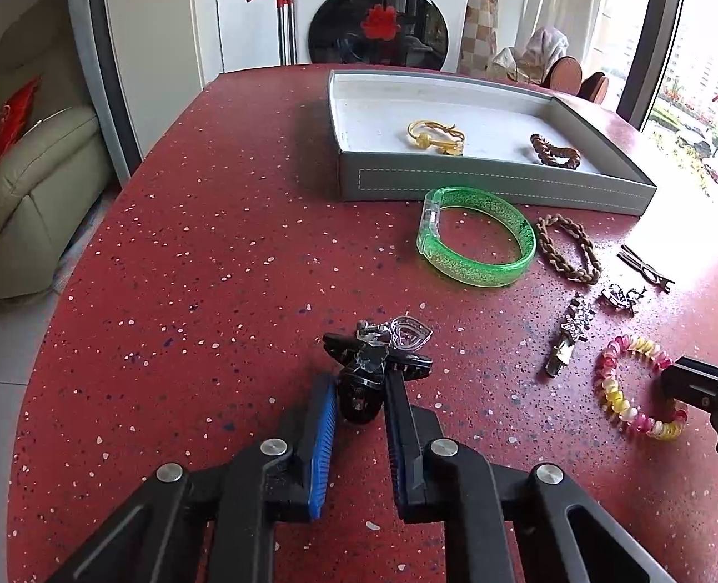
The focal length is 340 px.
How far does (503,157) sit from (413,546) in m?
0.29

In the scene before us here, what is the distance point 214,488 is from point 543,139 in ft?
1.15

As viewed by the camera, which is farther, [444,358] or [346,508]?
[444,358]

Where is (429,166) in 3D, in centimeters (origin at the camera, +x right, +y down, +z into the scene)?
(4.3, -7.6, 19.7)

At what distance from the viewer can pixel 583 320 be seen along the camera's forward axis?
154 millimetres

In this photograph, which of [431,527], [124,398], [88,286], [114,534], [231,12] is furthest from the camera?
[231,12]

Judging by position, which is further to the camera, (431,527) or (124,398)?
(124,398)

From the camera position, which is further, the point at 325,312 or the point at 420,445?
the point at 325,312

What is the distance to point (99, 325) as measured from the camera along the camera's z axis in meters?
0.15

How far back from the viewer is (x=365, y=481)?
0.11 m

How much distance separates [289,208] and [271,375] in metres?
0.11

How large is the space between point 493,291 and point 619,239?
148mm

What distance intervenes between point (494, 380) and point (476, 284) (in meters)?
0.05

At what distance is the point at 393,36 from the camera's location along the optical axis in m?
0.94

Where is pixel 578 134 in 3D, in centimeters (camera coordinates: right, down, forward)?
(25.8, -18.5, 31.1)

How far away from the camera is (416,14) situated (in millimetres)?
875

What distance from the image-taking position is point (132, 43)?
0.59 meters

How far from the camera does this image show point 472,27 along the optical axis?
0.96m

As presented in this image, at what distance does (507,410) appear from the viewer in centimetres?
13.2

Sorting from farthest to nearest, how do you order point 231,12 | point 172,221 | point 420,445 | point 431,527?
point 231,12, point 172,221, point 431,527, point 420,445

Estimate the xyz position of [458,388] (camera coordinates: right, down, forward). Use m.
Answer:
(0.043, 0.042, 0.139)

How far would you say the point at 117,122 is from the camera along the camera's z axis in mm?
763

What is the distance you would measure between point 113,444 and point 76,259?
116.6 centimetres
